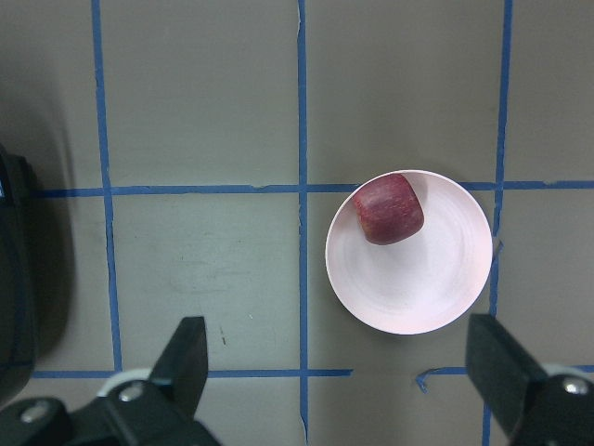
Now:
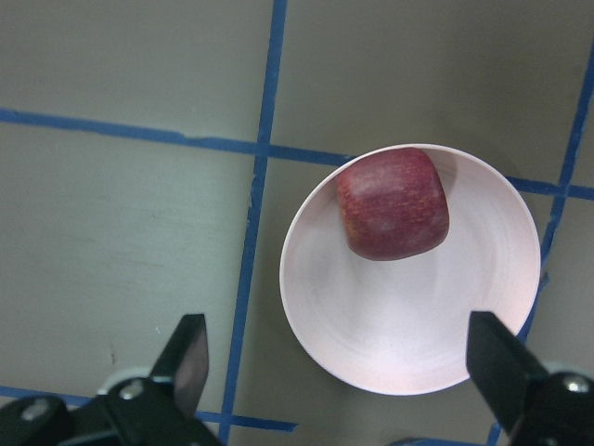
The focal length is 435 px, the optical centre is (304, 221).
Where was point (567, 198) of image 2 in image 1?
[503, 190]
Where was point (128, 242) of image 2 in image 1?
[225, 260]
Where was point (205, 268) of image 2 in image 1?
[276, 270]
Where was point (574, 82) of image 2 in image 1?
[492, 116]
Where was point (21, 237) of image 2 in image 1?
[158, 266]
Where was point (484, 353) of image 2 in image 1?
on the gripper
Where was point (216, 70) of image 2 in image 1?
[268, 144]
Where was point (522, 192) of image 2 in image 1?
[472, 191]
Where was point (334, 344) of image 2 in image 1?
[367, 307]
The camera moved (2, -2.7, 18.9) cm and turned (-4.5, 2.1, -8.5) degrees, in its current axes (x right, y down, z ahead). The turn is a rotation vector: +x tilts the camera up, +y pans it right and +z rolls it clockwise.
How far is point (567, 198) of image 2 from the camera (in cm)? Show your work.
Same point in image 1: (503, 190)
Lens distortion: small
With the camera's turn undone = (503, 190) rotated by (4.5, -2.1, 8.5) degrees = (490, 185)
Disparity in x = 490 - 567 = -77 px
Pixels from centre = 490 - 304 = 186 px
Depth = (focal length * move right - pixels from centre * move ahead) / disparity = (435 * 2 - 186 * 18.9) / (-77) = (870 - 3515.4) / (-77) = -2645.4 / (-77) = 34.4 cm
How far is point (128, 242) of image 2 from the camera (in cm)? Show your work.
Same point in image 1: (225, 260)
Lens distortion: small
With the camera's turn undone = (225, 260) rotated by (4.5, -2.1, 8.5) degrees = (206, 213)
Disparity in x = 206 - 128 = 78 px
Pixels from centre = 206 - 304 = -98 px
Depth = (focal length * move right - pixels from centre * move ahead) / disparity = (435 * 2 - (-98) * 18.9) / 78 = (870 - (-1852.2)) / 78 = 2722.2 / 78 = 34.9 cm
